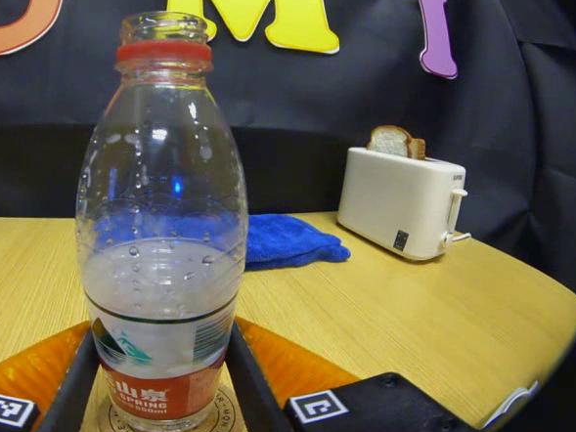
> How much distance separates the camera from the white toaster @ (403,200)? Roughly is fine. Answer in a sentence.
The z-distance from the camera to the white toaster @ (403,200) is 41 centimetres.
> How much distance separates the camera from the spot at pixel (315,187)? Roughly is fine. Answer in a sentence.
The z-distance from the camera to the spot at pixel (315,187) is 58 centimetres.
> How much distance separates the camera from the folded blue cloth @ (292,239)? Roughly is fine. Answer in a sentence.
The z-distance from the camera to the folded blue cloth @ (292,239) is 39 centimetres.
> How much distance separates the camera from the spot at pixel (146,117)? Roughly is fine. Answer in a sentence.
The z-distance from the camera to the spot at pixel (146,117) is 8 centimetres.
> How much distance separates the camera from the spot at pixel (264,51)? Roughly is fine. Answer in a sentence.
The z-distance from the camera to the spot at pixel (264,51) is 45 centimetres.
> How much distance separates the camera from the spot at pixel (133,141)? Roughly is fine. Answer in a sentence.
The z-distance from the camera to the spot at pixel (133,141) is 8 centimetres.
